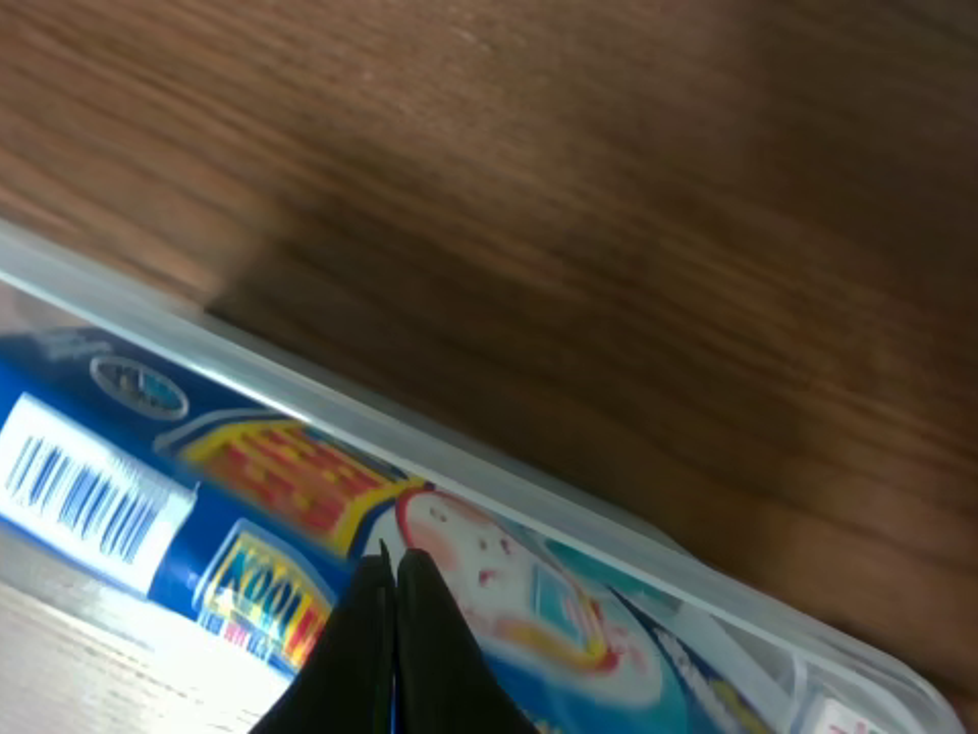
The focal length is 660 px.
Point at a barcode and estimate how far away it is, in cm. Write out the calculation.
Location: (98, 506)
Opposite edges: (53, 545), (111, 446)
Apparent size = sqrt((111 - 53)^2 + (545 - 446)^2) = 115 px
True size: about 1.9 cm
Depth = focal length * true size / apparent size = 660 * 1.9 / 115 = 10.9 cm
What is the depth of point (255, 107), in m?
0.206
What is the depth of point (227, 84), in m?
0.206
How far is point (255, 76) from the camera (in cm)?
20.5
